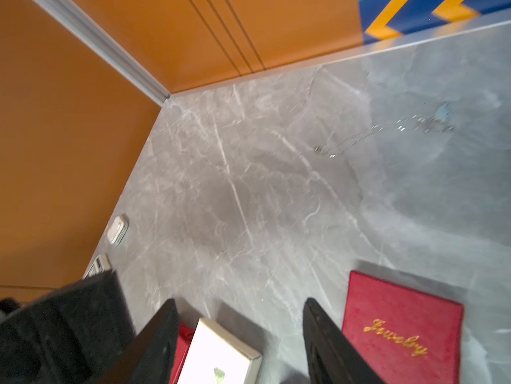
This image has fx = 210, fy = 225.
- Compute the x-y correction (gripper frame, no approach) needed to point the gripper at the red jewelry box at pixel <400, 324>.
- right by 143mm, then down by 100mm
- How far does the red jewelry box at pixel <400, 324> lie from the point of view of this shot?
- approx. 191mm
